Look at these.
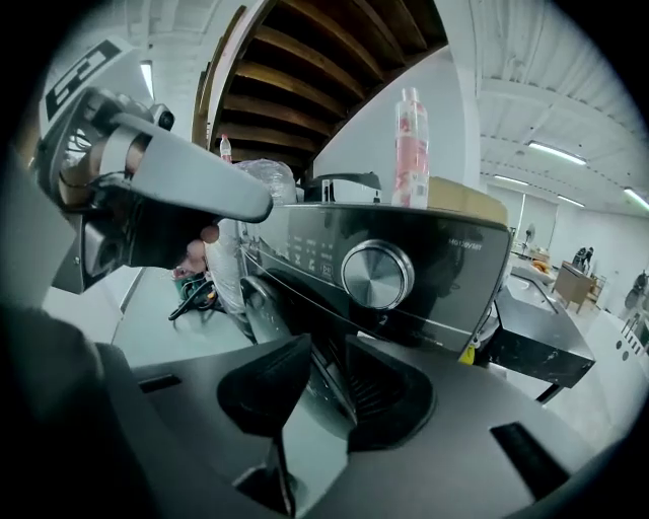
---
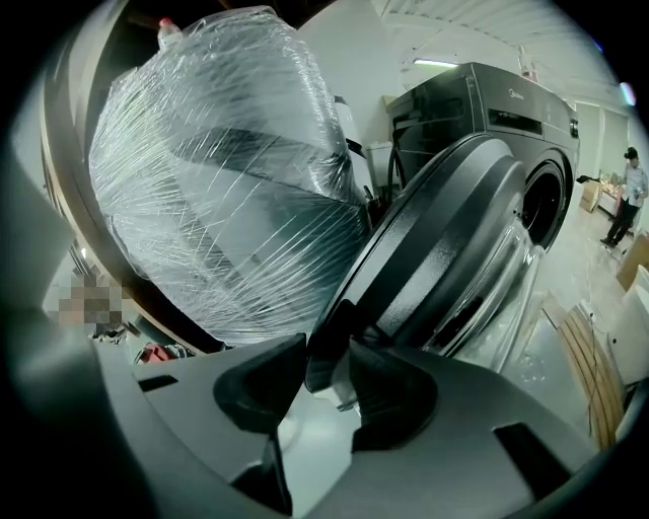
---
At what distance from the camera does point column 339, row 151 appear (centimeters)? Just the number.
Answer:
24.7
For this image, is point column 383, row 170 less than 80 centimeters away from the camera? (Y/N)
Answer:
N.
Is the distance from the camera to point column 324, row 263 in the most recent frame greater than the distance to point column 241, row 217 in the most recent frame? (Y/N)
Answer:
Y.
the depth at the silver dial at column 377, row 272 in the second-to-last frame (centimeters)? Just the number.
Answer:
12.7
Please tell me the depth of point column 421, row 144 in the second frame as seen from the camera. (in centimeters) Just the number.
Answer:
38.4
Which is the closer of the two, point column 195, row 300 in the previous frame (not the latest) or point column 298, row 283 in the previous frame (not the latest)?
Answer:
point column 298, row 283 in the previous frame (not the latest)
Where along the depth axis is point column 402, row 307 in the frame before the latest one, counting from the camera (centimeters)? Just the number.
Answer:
13.6
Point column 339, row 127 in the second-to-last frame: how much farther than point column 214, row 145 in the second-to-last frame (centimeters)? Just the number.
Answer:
43.8
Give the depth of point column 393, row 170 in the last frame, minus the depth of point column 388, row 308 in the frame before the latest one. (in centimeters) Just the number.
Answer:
53.7
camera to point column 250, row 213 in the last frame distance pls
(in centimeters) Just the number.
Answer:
22.4
